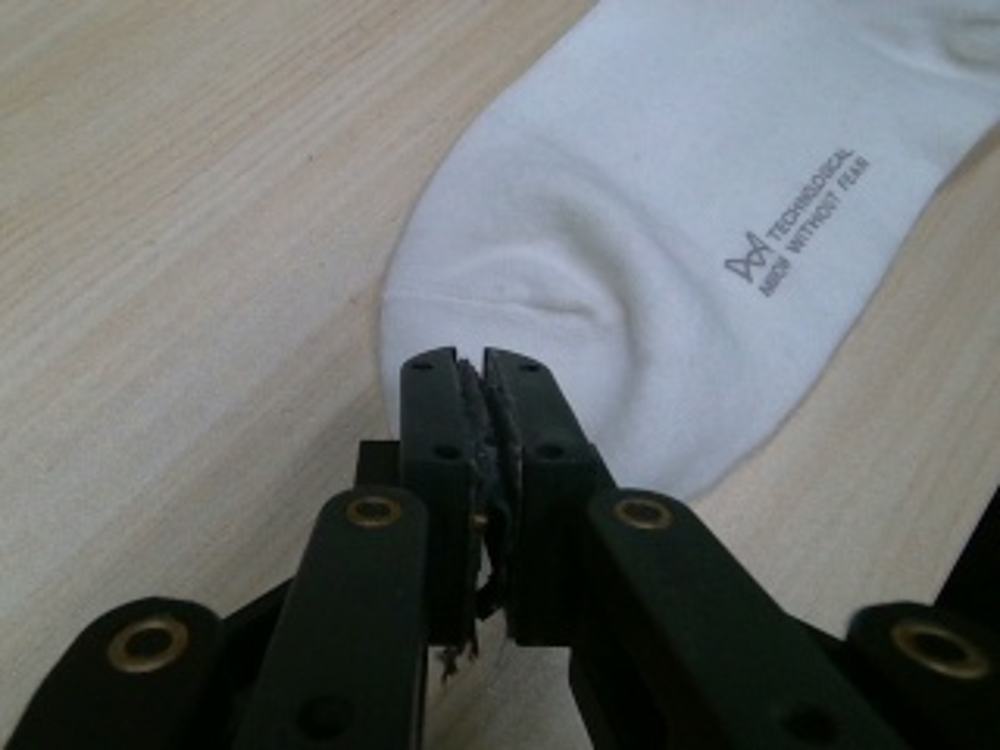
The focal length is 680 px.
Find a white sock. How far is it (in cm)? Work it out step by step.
Pixel: (676, 195)
Edges: (551, 52), (857, 309)
Size in the image = sqrt((857 - 551)^2 + (309 - 52)^2) = 400 px
Real size: about 8.1 cm
Distance from the camera = focal length * real size / size in the image = 680 * 8.1 / 400 = 13.8 cm
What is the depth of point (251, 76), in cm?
13.9
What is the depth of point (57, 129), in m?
0.131
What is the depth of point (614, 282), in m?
0.128
